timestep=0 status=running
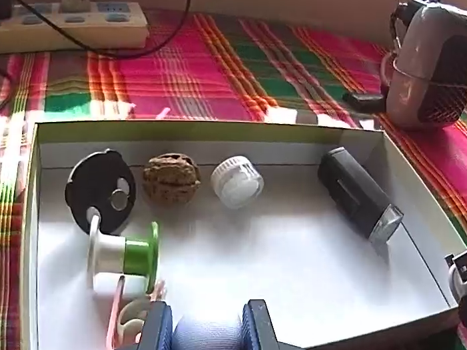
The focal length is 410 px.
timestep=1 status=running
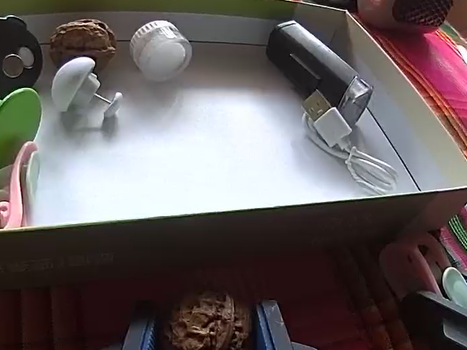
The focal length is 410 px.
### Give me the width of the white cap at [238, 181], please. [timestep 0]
2.8 cm

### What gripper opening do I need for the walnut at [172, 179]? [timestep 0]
3.2 cm

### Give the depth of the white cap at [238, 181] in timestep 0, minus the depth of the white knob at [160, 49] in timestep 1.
4.6 cm

